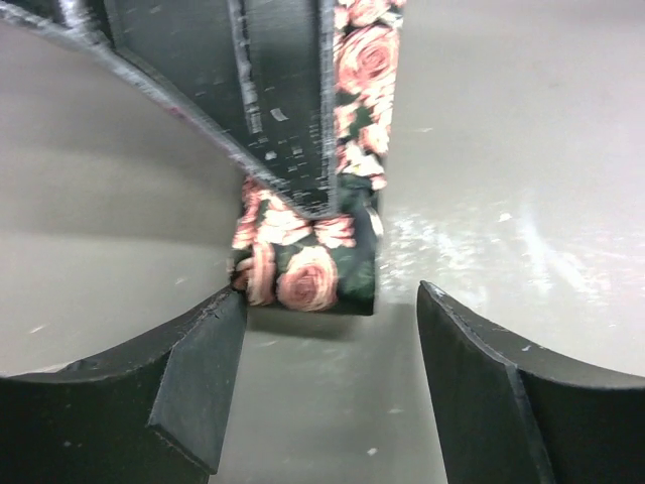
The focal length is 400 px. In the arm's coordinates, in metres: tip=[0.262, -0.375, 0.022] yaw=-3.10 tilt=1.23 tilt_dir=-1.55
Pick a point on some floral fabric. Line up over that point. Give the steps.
Floral fabric: pixel (292, 262)
Spot straight below the gripper: (330, 293)
Gap right in the picture ≈ -0.013 m
Gap up in the picture ≈ 0.006 m
Picture right, in the arm's axes = (cos(yaw), sin(yaw)) = (cos(-3.10), sin(-3.10)) = (-0.999, -0.042)
Picture up, in the arm's axes = (-sin(yaw), cos(yaw)) = (0.042, -0.999)
Move = gap right · picture right + gap up · picture up = -0.013 · (-0.999, -0.042) + 0.006 · (0.042, -0.999) = (0.013, -0.005) m
Goal = tip + move = (0.262, -0.375) + (0.013, -0.005) = (0.275, -0.380) m
Distance to move = √(0.013² + (-0.005)²) = 0.014 m
Lined up to begin with (within 0.02 m)? 0.014 < 0.02, so yes
